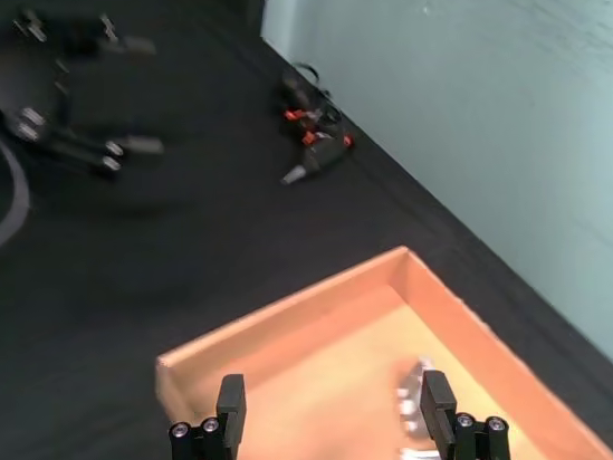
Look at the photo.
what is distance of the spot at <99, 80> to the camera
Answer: 44.5 centimeters
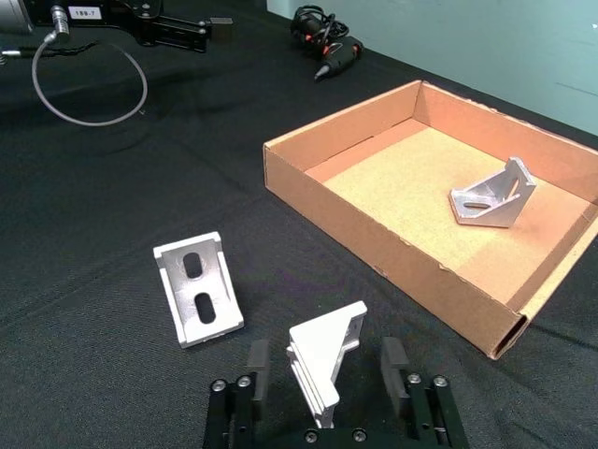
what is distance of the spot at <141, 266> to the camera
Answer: 23.6 centimeters
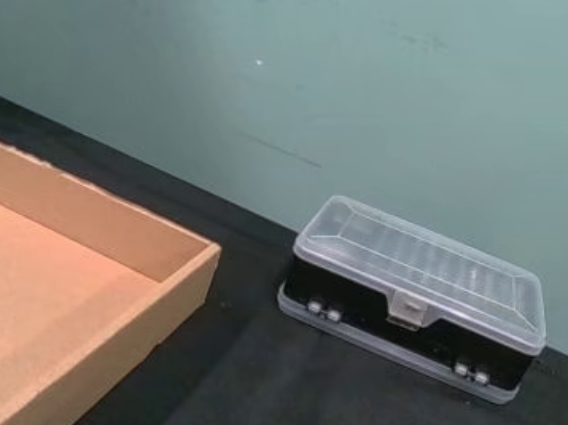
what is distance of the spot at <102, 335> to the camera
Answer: 26.0 centimeters
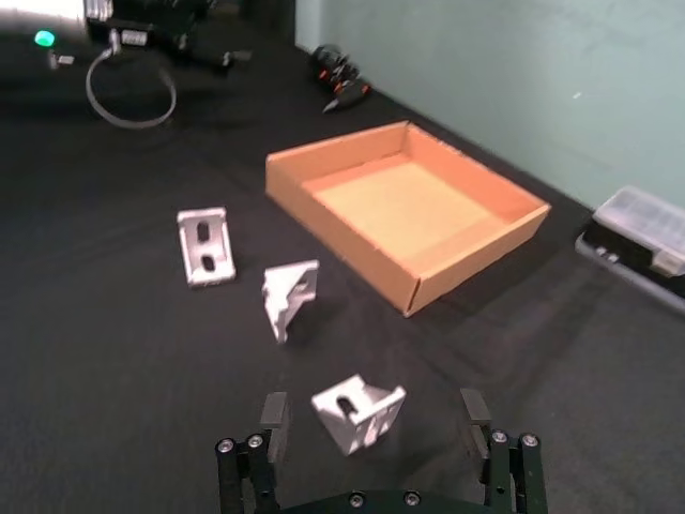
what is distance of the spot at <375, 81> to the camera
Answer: 105.3 centimeters
